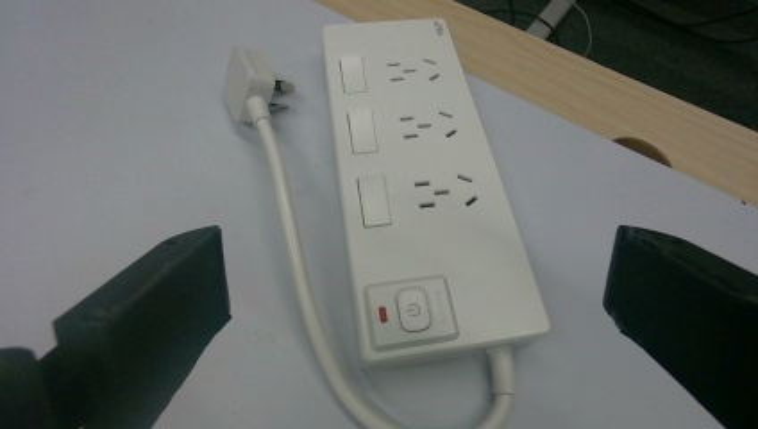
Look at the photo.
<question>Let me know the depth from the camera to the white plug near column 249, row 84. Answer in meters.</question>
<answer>0.216 meters</answer>
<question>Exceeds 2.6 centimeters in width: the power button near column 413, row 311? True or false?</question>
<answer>false</answer>
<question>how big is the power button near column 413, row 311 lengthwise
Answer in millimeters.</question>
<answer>18 millimeters</answer>
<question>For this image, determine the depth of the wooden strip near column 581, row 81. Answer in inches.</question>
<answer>12.0 inches</answer>
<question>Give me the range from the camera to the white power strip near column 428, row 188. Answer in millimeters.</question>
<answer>200 millimeters</answer>
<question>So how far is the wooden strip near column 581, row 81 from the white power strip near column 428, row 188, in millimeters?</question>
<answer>195 millimeters</answer>
